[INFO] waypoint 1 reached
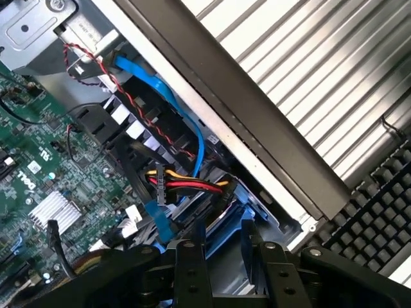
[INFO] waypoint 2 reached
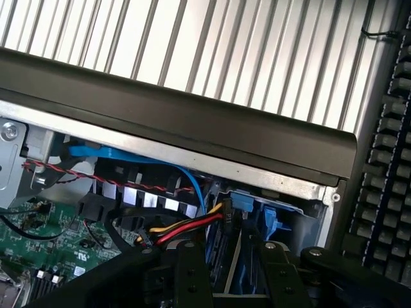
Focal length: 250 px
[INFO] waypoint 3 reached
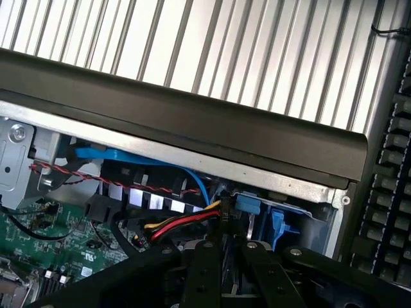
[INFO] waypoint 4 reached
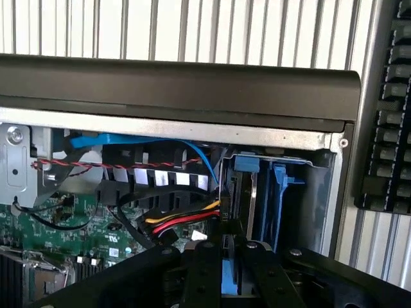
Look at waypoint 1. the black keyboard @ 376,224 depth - 33 centimetres
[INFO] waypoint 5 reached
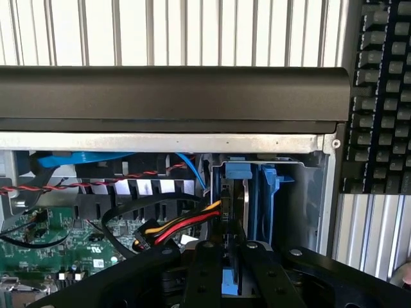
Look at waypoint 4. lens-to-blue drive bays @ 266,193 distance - 21 centimetres
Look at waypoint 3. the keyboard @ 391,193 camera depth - 28 centimetres
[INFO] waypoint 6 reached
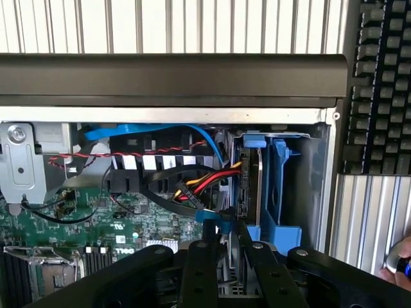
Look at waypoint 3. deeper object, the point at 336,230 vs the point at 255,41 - the point at 255,41
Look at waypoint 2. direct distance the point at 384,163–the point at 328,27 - 19 centimetres
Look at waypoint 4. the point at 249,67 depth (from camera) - 15 centimetres
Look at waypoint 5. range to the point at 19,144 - 15 centimetres
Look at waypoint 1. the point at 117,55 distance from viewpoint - 19 centimetres
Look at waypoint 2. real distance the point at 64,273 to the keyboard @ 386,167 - 42 centimetres
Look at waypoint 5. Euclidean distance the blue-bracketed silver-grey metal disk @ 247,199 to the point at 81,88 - 12 centimetres
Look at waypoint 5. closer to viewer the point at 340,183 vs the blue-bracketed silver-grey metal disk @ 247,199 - the blue-bracketed silver-grey metal disk @ 247,199
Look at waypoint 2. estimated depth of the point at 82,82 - 17 centimetres
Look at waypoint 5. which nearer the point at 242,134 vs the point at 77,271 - the point at 242,134
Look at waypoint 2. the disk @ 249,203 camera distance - 17 centimetres
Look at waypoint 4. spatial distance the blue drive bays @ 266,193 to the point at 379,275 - 24 centimetres
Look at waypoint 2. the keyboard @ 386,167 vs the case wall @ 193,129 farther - the keyboard
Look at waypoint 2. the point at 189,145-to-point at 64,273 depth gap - 16 centimetres
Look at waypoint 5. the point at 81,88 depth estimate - 14 centimetres
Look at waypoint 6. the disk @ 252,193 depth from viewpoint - 21 centimetres
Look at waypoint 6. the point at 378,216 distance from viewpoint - 37 centimetres
